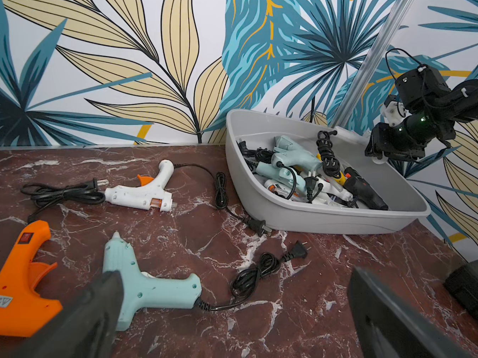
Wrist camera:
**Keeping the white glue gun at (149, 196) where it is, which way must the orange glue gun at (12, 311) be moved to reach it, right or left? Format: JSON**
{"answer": "right"}

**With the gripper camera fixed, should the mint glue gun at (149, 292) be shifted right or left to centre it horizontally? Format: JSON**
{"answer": "right"}

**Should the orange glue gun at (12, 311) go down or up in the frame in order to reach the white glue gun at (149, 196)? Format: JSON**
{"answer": "up"}

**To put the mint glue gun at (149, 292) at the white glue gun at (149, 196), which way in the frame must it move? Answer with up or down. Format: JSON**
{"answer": "up"}

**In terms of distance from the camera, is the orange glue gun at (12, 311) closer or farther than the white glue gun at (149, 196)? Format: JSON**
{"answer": "closer"}

